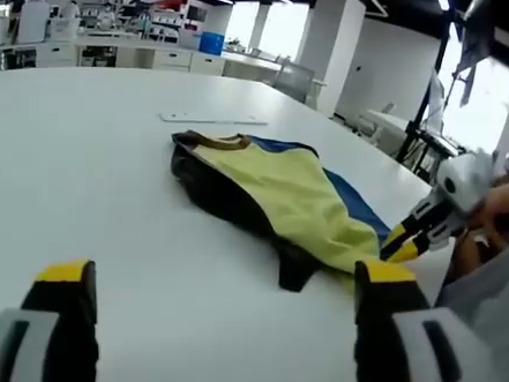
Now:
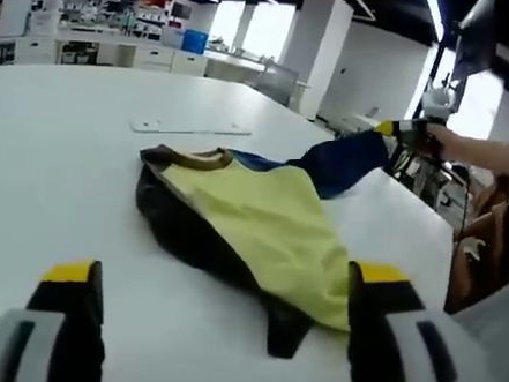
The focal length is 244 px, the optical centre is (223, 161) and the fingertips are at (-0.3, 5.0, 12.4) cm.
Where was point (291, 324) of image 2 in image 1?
[299, 262]
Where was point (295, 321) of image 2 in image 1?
[303, 260]
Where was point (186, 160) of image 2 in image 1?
[211, 142]
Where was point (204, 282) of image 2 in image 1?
[228, 229]
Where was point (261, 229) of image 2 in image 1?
[276, 192]
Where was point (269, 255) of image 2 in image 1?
[282, 209]
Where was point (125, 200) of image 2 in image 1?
[160, 173]
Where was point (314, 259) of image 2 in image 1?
[318, 212]
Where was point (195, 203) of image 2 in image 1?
[222, 171]
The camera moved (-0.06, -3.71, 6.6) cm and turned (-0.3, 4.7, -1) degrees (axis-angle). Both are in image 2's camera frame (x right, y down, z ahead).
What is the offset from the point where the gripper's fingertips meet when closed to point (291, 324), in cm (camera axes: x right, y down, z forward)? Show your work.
Same point in image 1: (299, 262)
Lens distortion: too large to triangulate
Estimated depth ≈ 17.8 cm
Right of the camera ≈ 6.1 cm
Down from the camera ≈ 14.8 cm
From the fingertips = (right, down, depth) − fingertips = (6.1, 14.8, 17.8) − (-0.3, 5.0, 12.4) = (6.4, 9.8, 5.4) cm
Between the fingers? no
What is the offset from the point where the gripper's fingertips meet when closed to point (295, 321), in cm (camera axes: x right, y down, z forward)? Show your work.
Same point in image 1: (303, 260)
Lens distortion: too large to triangulate
Estimated depth ≈ 18.0 cm
Right of the camera ≈ 6.6 cm
Down from the camera ≈ 14.7 cm
From the fingertips = (right, down, depth) − fingertips = (6.6, 14.7, 18.0) − (-0.3, 5.0, 12.4) = (6.9, 9.7, 5.6) cm
Between the fingers? no
